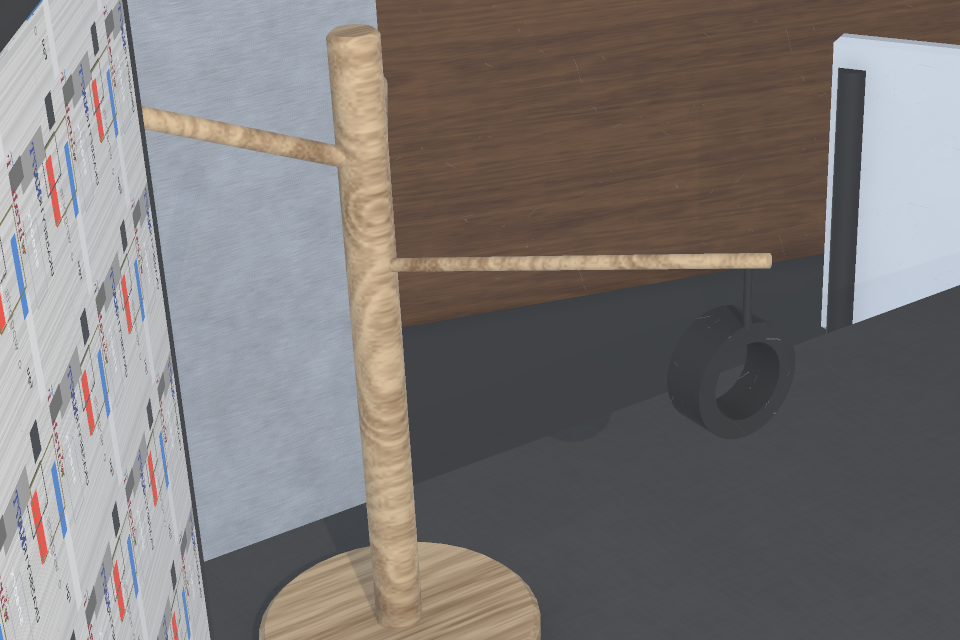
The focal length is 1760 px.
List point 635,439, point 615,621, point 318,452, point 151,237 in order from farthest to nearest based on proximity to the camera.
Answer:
point 318,452 > point 635,439 > point 615,621 > point 151,237

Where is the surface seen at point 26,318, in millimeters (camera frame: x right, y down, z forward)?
(-94, 0, 364)

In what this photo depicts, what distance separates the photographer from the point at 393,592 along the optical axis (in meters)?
0.79

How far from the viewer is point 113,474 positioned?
43.8 centimetres

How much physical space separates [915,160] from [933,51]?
0.372 feet

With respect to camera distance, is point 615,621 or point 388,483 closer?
point 388,483

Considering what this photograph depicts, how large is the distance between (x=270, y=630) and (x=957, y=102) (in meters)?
1.11

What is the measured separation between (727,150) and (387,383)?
2490mm

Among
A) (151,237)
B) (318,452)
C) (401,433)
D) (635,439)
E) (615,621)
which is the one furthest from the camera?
(318,452)

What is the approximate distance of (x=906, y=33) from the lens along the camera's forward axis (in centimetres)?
317.2

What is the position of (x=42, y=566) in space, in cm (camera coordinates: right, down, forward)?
(-9.1, 5.2, 36.7)

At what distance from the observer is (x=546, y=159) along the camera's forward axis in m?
3.06

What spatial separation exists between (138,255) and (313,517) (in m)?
1.83

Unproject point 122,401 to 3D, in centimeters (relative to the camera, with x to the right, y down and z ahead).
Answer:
(-9.2, 2.1, 45.2)

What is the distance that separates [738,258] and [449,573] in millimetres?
265

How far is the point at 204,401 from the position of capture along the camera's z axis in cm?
213.6

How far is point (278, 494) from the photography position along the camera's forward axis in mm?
2246

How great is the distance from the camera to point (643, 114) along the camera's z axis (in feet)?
10.12

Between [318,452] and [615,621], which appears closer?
[615,621]

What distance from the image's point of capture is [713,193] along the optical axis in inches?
125.65

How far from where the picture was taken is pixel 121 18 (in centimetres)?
47.3

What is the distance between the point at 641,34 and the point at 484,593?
7.540 feet

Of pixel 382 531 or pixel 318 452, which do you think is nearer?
pixel 382 531
